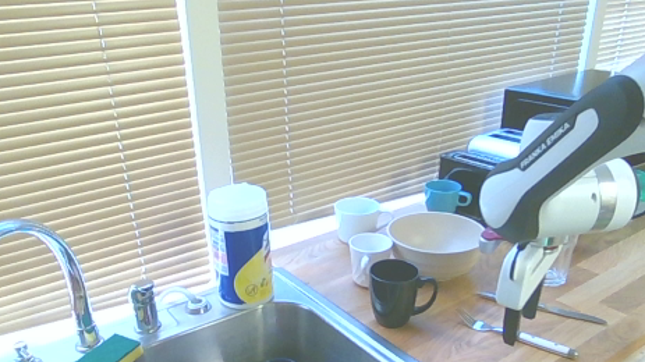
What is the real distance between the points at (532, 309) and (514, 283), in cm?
18.3
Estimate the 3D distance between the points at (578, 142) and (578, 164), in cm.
2.2
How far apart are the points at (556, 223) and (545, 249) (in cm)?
15.5
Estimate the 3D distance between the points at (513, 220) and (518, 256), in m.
0.13
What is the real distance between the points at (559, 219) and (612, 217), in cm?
6.5
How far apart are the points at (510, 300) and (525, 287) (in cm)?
2.6
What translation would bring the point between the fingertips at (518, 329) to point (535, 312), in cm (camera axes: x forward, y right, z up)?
1.5, 3.4, 2.4
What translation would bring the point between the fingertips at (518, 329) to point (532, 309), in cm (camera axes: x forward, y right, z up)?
1.6, 3.0, 2.8
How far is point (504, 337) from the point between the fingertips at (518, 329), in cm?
5.0
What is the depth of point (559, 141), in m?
0.56
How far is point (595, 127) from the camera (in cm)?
51.2
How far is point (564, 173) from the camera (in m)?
0.56
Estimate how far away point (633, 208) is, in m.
0.64
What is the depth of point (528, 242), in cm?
75.2
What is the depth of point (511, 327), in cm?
82.0
